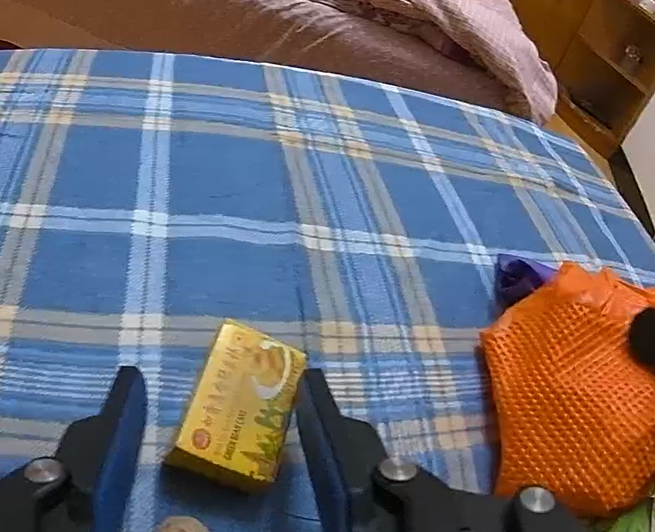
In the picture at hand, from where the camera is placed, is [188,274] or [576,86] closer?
[188,274]

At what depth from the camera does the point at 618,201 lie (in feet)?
1.172

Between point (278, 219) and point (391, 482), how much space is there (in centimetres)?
13.2

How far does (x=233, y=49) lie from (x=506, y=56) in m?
0.480

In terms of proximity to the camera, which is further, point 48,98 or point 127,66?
point 127,66

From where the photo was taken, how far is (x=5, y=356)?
11.5 cm

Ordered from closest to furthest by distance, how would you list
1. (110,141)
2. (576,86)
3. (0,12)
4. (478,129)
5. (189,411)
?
(189,411)
(110,141)
(478,129)
(0,12)
(576,86)

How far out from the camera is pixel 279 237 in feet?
0.611

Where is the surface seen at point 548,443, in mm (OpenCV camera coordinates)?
(75, 57, 137)

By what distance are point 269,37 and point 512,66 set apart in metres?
0.419

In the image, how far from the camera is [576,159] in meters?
0.377

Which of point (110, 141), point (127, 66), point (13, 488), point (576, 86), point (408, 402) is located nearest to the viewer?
point (13, 488)

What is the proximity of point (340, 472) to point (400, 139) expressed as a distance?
22.5 cm

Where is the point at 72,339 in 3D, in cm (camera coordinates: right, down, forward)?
(-7.6, 2.3, 12.8)

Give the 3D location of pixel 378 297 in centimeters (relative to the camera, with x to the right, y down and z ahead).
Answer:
(2.0, 1.2, 18.4)

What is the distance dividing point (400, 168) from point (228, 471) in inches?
7.39

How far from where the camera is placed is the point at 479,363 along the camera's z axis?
0.593ft

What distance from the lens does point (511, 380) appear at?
0.162 m

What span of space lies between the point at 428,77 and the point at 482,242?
23.29 inches

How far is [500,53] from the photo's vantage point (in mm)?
687

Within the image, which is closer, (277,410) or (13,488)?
(13,488)

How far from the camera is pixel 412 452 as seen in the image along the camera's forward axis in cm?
14.6

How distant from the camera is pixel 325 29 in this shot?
738mm
